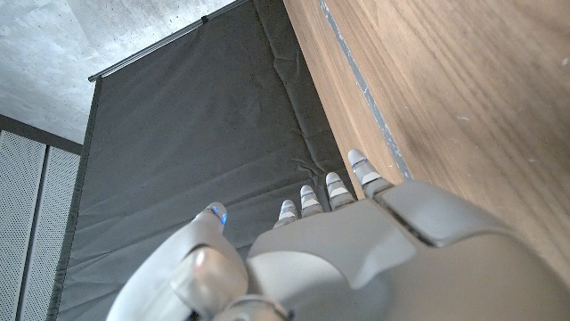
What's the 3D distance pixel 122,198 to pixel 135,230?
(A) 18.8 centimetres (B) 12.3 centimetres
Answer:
B
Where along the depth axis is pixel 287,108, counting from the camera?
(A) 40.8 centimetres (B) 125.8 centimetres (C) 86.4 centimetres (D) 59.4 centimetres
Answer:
D
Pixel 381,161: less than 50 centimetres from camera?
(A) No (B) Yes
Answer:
B
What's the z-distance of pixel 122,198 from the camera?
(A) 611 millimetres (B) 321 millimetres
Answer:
A
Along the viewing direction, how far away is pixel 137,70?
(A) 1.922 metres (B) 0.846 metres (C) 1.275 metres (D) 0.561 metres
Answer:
B
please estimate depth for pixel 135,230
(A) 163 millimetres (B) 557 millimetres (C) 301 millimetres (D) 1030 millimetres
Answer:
B
